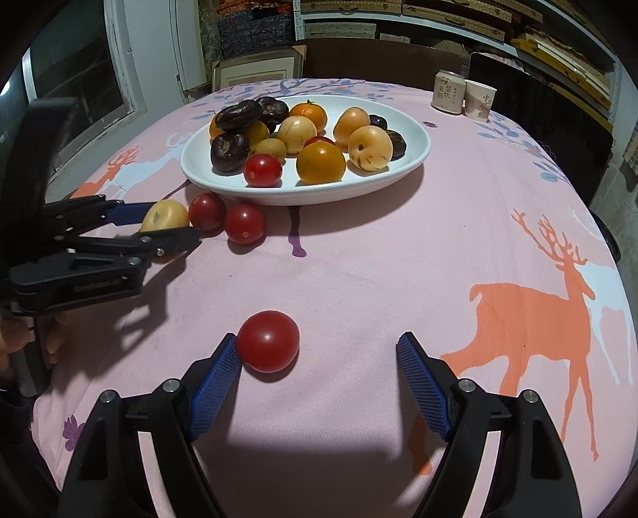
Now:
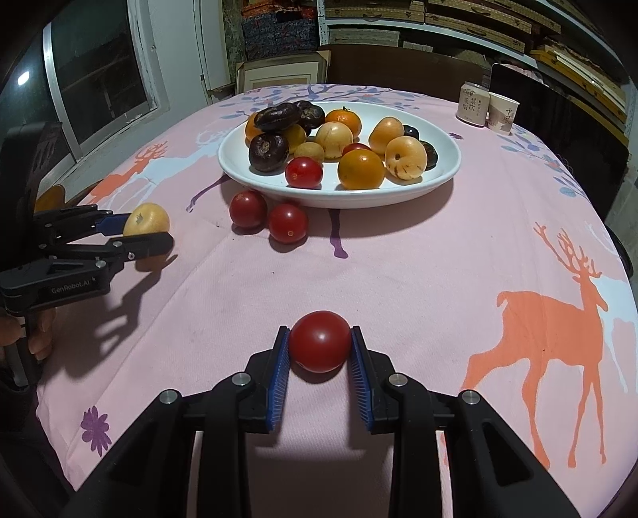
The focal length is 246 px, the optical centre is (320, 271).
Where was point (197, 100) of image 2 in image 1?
[173, 101]
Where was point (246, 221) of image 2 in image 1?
[205, 224]
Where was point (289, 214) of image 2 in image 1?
[245, 215]
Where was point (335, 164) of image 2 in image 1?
[294, 159]
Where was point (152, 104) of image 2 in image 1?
[128, 107]
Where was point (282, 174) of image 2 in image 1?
[241, 174]
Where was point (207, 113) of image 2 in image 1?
[180, 114]
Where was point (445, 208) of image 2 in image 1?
[413, 198]
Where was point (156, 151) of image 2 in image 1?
[128, 156]
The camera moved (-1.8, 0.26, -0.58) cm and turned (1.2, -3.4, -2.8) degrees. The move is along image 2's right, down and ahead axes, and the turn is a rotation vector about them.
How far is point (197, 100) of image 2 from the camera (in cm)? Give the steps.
In image 1: (173, 101)
Lens distortion: too large to triangulate
Estimated depth ≈ 111.2 cm
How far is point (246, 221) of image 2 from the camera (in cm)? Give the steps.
In image 1: (205, 224)
Lens distortion: too large to triangulate
Estimated depth ≈ 17.6 cm
